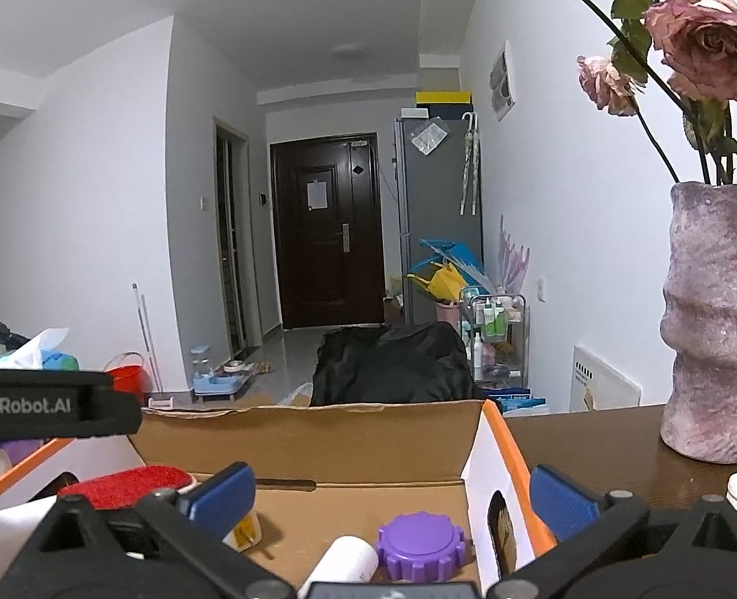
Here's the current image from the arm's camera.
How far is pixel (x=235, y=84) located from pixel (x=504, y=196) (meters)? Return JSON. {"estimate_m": 2.886}
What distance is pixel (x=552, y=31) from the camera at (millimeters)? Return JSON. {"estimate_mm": 1180}
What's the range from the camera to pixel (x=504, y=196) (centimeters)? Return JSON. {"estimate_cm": 217.4}
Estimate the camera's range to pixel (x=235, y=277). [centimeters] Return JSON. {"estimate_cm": 372.6}
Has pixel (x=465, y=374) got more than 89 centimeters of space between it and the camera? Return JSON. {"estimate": true}
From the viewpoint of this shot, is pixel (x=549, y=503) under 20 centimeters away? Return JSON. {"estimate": true}
